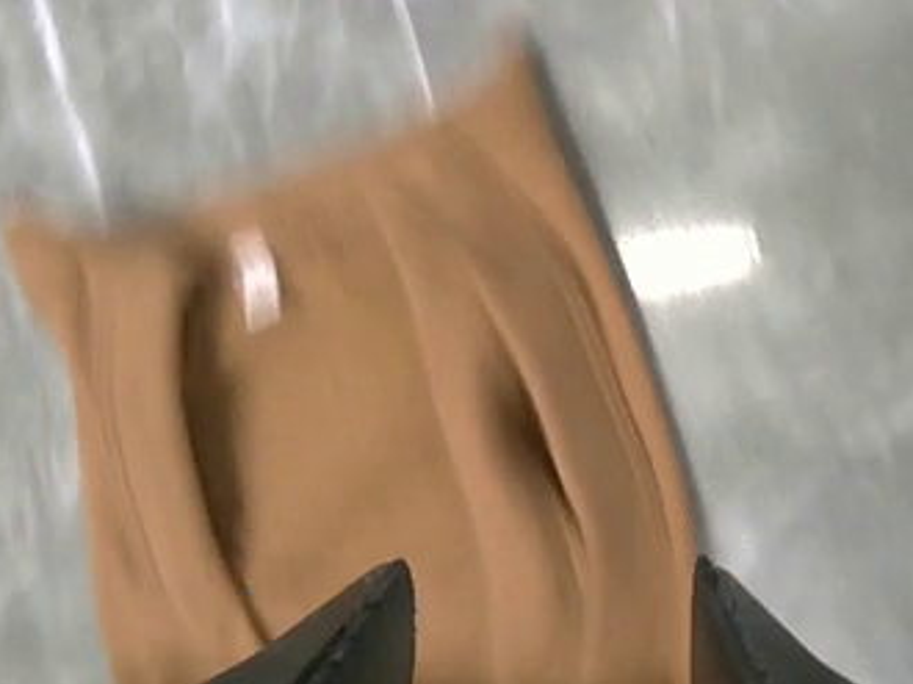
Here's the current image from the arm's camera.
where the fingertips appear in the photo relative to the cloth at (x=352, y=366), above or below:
Below
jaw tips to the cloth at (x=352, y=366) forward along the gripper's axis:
12 centimetres
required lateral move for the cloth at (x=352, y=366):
Left
